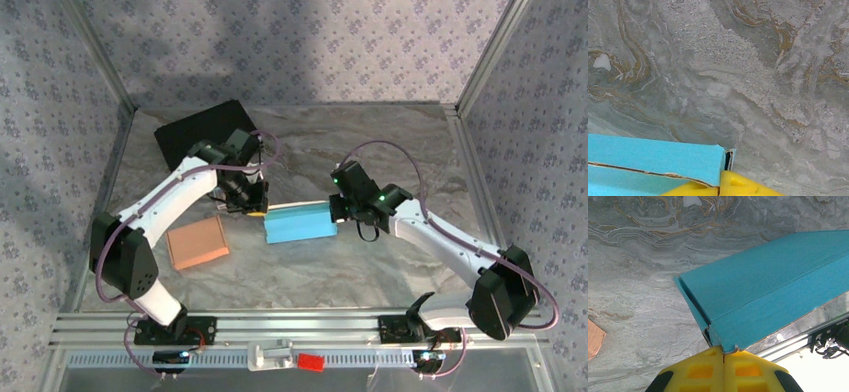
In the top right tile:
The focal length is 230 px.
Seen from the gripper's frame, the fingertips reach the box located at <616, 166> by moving 4.3 centimetres left, 0.6 centimetres up and 0.5 centimetres forward.
